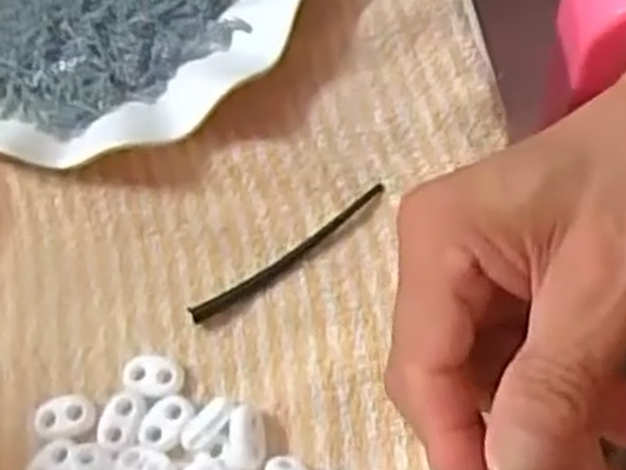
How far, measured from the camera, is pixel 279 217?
0.36 meters

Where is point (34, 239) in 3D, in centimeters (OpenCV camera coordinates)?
(-11.3, 0.2, 38.4)

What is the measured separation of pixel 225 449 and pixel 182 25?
0.600 feet

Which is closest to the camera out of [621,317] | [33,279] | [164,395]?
[621,317]

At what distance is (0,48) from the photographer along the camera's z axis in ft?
1.32

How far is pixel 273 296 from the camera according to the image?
13.83 inches

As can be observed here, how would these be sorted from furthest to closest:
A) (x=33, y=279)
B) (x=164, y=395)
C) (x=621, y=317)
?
(x=33, y=279)
(x=164, y=395)
(x=621, y=317)

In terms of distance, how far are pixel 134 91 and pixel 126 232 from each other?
6.1 centimetres

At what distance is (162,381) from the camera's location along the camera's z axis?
1.107ft

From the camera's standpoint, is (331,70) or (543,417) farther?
(331,70)

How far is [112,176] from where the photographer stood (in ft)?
1.25

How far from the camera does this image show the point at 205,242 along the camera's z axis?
0.36 metres

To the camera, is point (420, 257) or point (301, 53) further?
point (301, 53)

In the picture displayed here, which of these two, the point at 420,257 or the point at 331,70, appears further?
the point at 331,70

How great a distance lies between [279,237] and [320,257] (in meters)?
0.02

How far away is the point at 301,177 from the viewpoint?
36.5 cm

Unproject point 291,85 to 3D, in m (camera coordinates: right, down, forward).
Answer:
(-0.009, -0.061, 0.387)

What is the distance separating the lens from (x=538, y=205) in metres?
0.25

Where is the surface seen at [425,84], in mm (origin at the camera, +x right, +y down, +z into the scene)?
(45, -60, 379)

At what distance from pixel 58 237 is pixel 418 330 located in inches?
7.13

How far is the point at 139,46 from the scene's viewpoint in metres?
0.40

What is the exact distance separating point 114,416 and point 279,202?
0.330 feet

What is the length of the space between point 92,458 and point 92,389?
30mm
